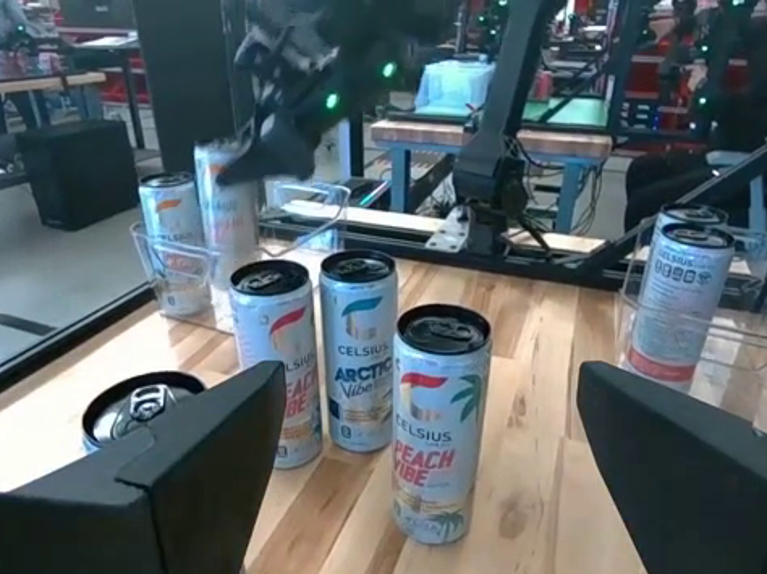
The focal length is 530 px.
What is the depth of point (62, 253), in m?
2.923
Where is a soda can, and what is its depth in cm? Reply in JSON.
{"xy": [358, 272], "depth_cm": 36.6}
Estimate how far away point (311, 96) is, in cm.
44.8
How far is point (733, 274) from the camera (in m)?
0.656
